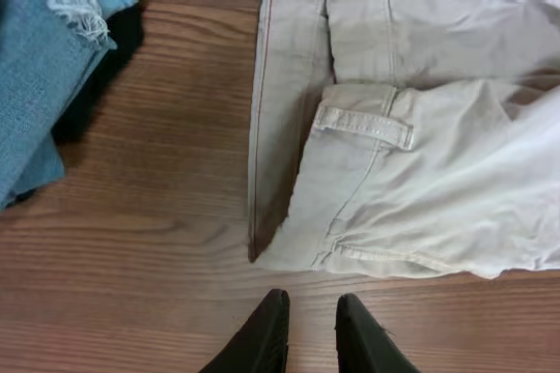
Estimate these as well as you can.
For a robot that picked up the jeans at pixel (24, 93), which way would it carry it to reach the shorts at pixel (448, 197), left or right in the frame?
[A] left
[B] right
B
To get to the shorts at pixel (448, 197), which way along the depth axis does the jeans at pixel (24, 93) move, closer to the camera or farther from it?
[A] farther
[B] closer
A
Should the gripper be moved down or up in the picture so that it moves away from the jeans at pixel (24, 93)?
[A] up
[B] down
B
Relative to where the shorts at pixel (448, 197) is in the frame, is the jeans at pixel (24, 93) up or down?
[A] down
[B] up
B
